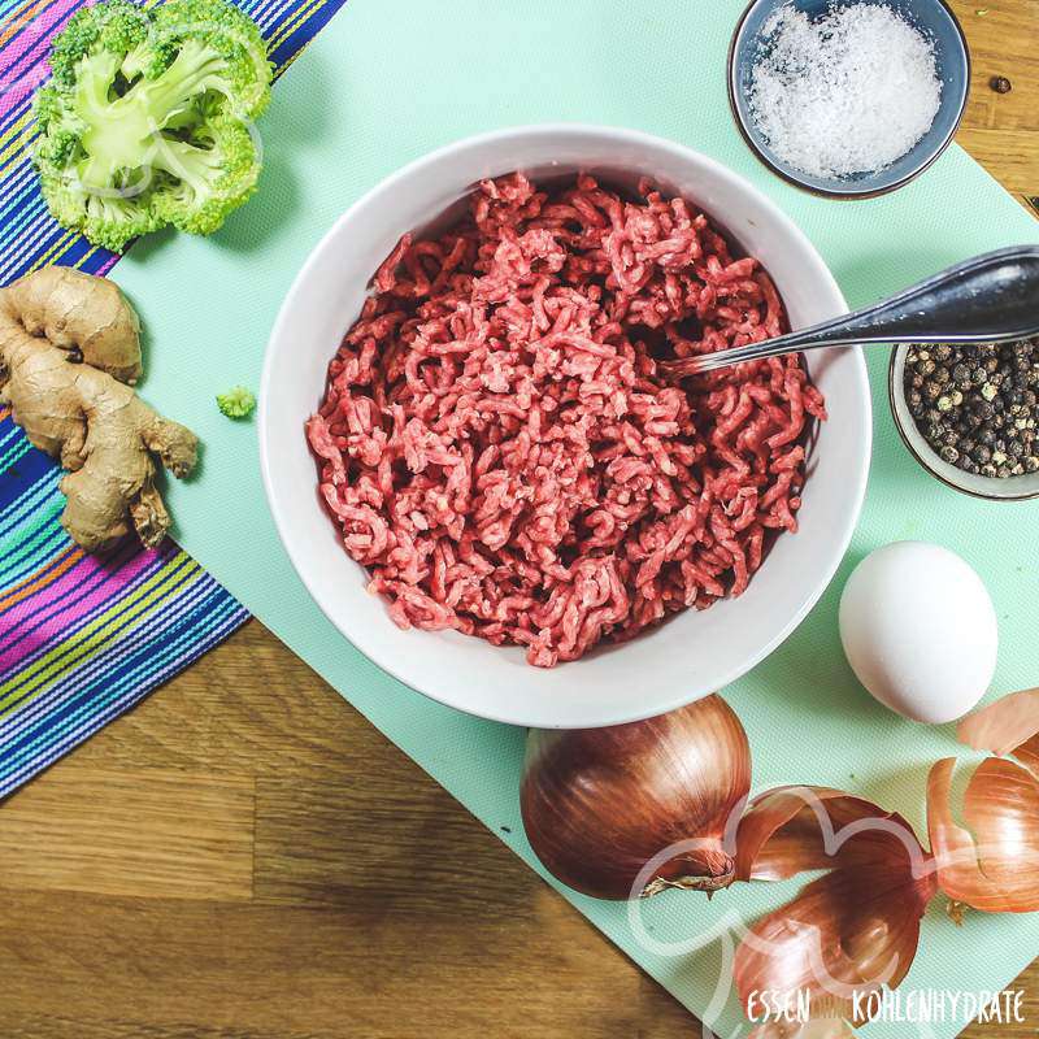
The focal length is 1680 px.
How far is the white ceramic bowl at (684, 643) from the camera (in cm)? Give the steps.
Edge pixels: (257, 428), (870, 428)
Real size ≈ 16.7 cm
Size in the image = 870 − 257 = 613 px
Depth = focal length × real size / size in the image = 1680 × 16.7 / 613 = 45.8 cm
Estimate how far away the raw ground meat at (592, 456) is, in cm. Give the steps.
Edge pixels: (309, 421), (820, 421)
Real size ≈ 14.2 cm
Size in the image = 820 − 309 = 511 px
Depth = focal length × real size / size in the image = 1680 × 14.2 / 511 = 46.7 cm
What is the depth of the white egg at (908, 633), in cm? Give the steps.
Edge pixels: (918, 541), (918, 723)
Real size ≈ 5.4 cm
Size in the image = 723 − 541 = 182 px
Depth = focal length × real size / size in the image = 1680 × 5.4 / 182 = 49.8 cm
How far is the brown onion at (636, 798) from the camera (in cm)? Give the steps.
Edge pixels: (520, 790), (750, 790)
Real size ≈ 6.9 cm
Size in the image = 750 − 520 = 230 px
Depth = focal length × real size / size in the image = 1680 × 6.9 / 230 = 50.4 cm
